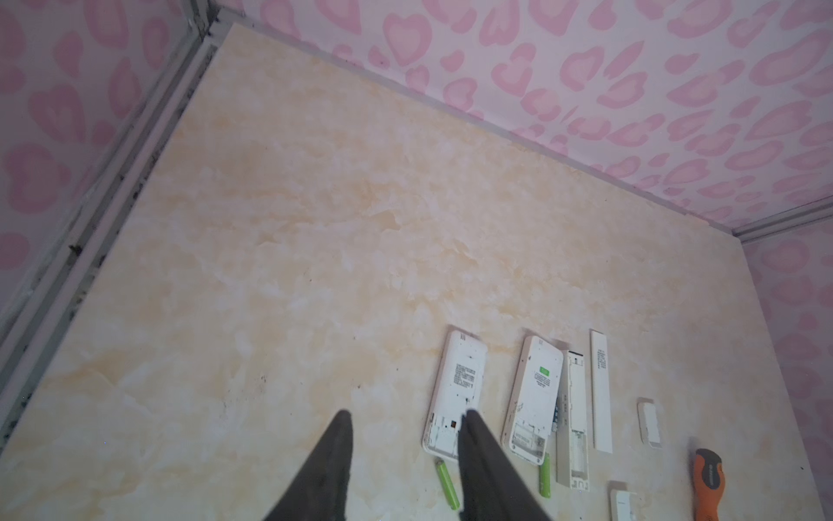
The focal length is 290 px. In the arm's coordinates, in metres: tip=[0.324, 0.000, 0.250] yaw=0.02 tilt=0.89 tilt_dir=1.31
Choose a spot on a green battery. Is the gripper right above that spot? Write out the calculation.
Green battery: pixel (545, 465)
Where the gripper would land: (327, 399)
Offset right in the image ≈ 0.263 m
Offset up in the image ≈ -0.074 m
Image right, in the arm's axes = (cos(yaw), sin(yaw)) = (cos(0.02), sin(0.02)) = (1.000, 0.020)
Image up, in the arm's axes = (-sin(yaw), cos(yaw)) = (-0.020, 1.000)
Move = offset right * image right + offset up * image up = 0.263 * (1.000, 0.020) + (-0.074) * (-0.020, 1.000) = (0.264, -0.069) m
Target = tip + move = (0.324, 0.000) + (0.264, -0.069) = (0.588, -0.069) m
Distance to move = sqrt(0.264^2 + (-0.069)^2) = 0.273 m
Lined up (within 0.02 m)? 0.273 >= 0.02, so no
